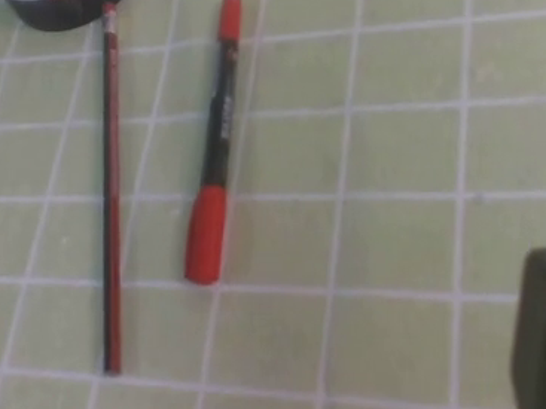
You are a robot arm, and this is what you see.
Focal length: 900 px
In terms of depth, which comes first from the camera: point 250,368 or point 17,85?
point 250,368

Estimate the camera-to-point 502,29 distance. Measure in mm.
368

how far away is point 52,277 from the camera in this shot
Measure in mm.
398

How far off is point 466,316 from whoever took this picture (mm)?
326

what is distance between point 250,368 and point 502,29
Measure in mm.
170

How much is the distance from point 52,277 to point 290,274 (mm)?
112

